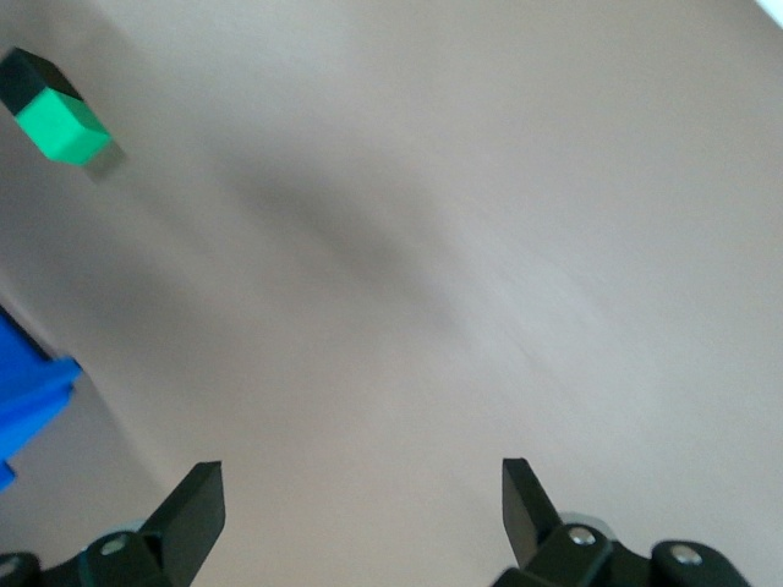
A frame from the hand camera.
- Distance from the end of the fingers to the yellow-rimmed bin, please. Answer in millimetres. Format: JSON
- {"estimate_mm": null}
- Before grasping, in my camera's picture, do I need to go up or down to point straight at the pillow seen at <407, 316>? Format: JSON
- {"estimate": null}
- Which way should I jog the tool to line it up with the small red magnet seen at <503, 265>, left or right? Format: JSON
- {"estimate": null}
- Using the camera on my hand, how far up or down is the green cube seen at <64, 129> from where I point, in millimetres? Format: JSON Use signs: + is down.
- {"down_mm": -157}
